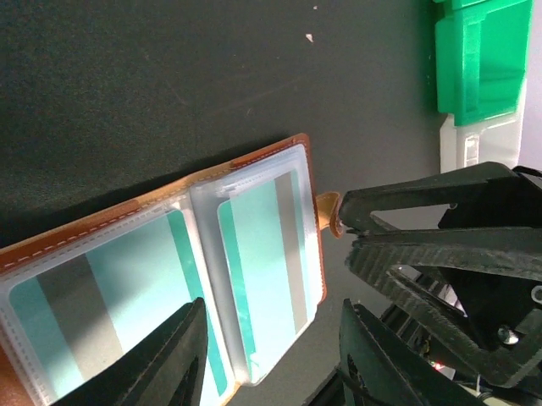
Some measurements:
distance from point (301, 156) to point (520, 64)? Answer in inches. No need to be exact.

18 in

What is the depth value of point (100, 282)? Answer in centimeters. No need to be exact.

10 cm

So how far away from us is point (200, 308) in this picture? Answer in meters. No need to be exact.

0.09 m

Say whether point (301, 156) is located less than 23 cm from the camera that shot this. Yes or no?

yes

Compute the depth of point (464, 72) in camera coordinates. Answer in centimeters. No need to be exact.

34 cm

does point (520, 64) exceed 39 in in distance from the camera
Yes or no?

no

